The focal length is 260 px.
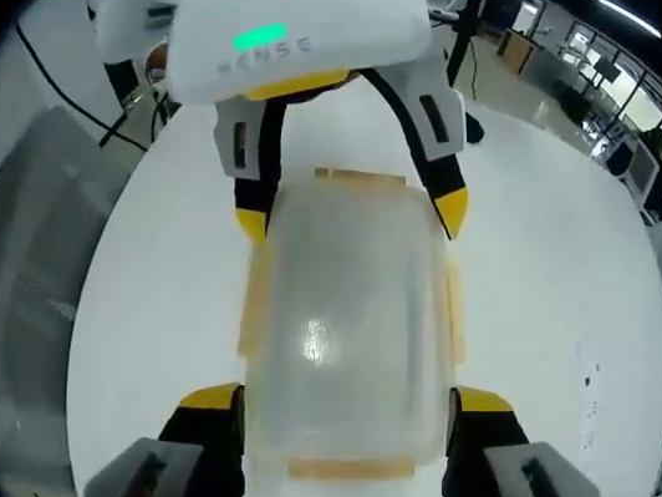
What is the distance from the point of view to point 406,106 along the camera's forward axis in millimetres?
100

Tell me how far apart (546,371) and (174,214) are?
0.42 m

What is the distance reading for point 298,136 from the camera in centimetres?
29.8

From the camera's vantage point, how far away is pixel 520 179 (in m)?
0.30

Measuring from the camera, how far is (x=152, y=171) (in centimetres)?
26.9

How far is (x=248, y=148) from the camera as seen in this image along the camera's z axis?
12.8 centimetres

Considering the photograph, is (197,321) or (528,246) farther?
(528,246)

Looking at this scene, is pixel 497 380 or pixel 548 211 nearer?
pixel 497 380

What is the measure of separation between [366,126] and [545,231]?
27.4 cm

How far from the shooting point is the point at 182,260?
0.21 metres

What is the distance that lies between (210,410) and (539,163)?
0.51 metres

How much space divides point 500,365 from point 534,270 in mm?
120

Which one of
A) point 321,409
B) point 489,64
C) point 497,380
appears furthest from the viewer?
point 489,64

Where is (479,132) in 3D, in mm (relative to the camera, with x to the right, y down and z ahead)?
(212, -171, 309)

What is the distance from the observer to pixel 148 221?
234 mm

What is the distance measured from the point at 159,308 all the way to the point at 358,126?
30.6 cm

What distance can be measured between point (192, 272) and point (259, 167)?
0.13 m

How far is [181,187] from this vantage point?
0.841ft

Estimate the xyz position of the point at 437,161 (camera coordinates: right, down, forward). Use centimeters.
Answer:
(5.2, -4.4, 11.7)

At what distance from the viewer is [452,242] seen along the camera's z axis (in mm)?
237

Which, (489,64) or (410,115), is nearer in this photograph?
(410,115)

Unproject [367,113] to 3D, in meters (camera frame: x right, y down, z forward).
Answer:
(0.049, -0.189, 0.330)

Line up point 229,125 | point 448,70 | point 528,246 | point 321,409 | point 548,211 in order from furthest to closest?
point 448,70, point 548,211, point 528,246, point 321,409, point 229,125
